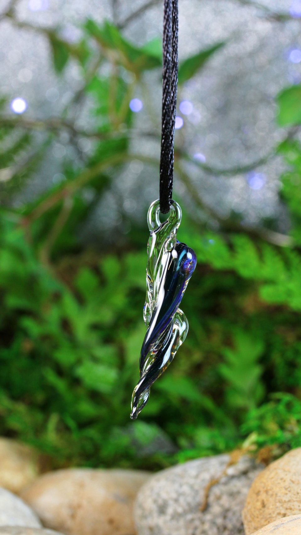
the blown glass pendant at column 163, row 299 length estimate: 5 centimeters
camera-to-blown glass pendant at column 163, row 299 distance: 17 centimeters
